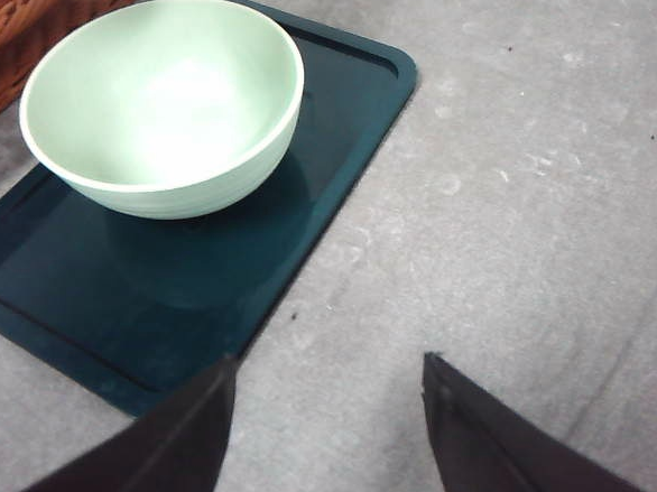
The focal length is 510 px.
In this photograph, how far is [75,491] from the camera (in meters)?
0.070

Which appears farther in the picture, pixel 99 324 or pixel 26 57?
pixel 26 57

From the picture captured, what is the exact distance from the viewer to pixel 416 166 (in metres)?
0.293

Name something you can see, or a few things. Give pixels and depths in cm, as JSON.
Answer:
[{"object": "bowl", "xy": [163, 104], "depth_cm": 29.3}, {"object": "tray", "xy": [329, 163], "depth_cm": 29.0}]

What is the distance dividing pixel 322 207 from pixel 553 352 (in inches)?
5.21

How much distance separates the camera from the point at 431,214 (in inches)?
10.83

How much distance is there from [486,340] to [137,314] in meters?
0.166

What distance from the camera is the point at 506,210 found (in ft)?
0.906

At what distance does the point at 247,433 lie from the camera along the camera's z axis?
0.218m

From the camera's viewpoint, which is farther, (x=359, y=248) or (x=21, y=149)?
(x=21, y=149)

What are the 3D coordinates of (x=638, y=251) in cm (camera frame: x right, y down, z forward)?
(15.9, 0.3, 26.2)

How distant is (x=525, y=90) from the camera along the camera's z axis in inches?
12.74

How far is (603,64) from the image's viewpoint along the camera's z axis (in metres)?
0.335

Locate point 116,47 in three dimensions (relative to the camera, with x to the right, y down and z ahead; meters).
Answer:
(-0.113, -0.106, 0.272)

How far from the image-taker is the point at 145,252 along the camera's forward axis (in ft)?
0.855

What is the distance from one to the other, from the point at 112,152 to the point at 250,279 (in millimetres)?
106

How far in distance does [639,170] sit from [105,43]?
0.300m

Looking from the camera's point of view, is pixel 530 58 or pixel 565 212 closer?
pixel 565 212
